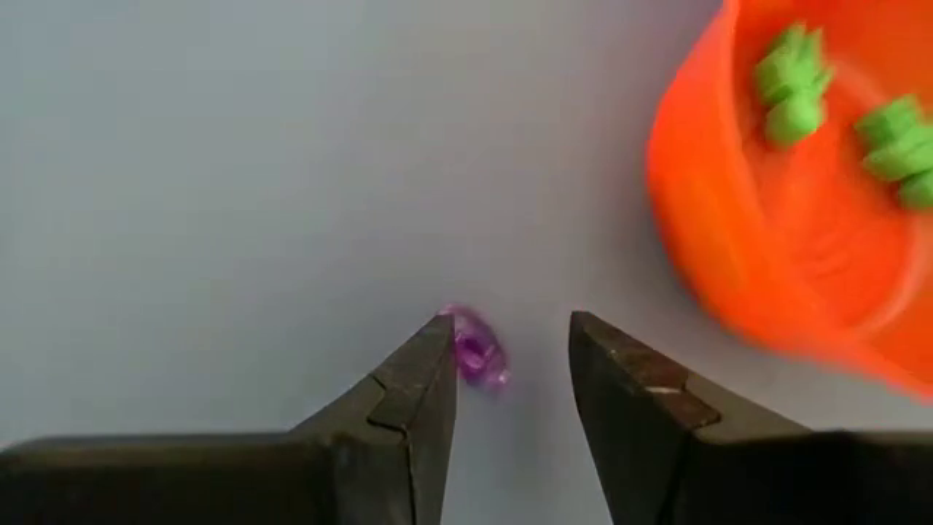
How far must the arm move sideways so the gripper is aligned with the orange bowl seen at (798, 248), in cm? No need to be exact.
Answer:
Right: 9 centimetres
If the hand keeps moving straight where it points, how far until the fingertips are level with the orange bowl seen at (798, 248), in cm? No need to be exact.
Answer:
About 3 centimetres
